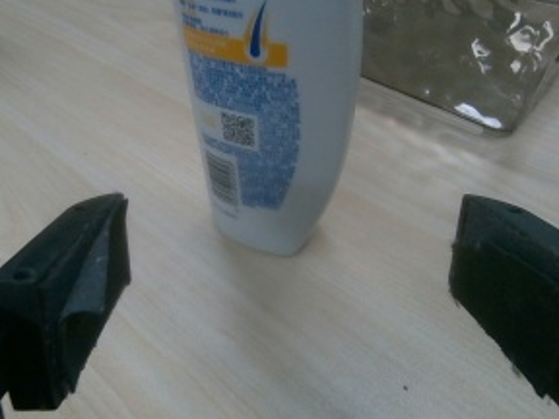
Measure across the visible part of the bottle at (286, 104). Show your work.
Physical span ≈ 5.5 cm
Endpoints: (193, 104), (354, 104)
Span in the image = 354 - 193 = 161 px
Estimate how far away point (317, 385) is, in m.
0.15
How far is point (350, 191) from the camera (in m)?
0.22
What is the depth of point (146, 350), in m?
0.17
